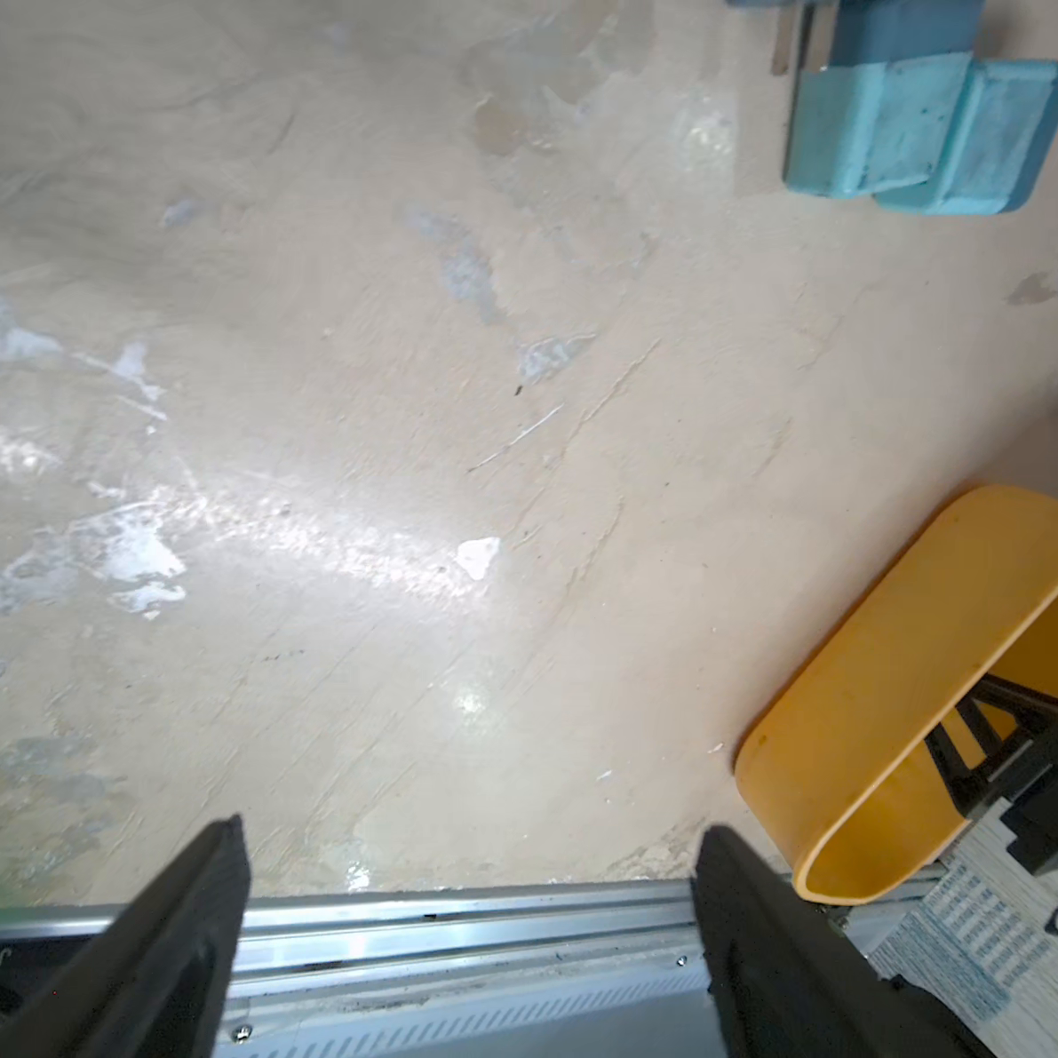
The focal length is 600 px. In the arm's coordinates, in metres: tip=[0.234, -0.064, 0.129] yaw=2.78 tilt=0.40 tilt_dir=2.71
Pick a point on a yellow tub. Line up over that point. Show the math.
Yellow tub: at (1016, 593)
Spot straight below the gripper: (342, 519)
Gap right in the picture ≈ 0.295 m
Gap up in the picture ≈ -0.071 m
Picture right, in the arm's axes = (cos(yaw), sin(yaw)) = (cos(2.78), sin(2.78)) = (-0.935, 0.354)
Picture up, in the arm's axes = (-sin(yaw), cos(yaw)) = (-0.354, -0.935)
Move = gap right * picture right + gap up * picture up = 0.295 * (-0.935, 0.354) + (-0.071) * (-0.354, -0.935) = (-0.251, 0.171) m
Goal = tip + move = (0.234, -0.064) + (-0.251, 0.171) = (-0.017, 0.107) m
Length of the move = sqrt((-0.251)^2 + 0.171^2) = 0.304 m
Lined up already (within 0.02 m)? 0.304 >= 0.02, so no
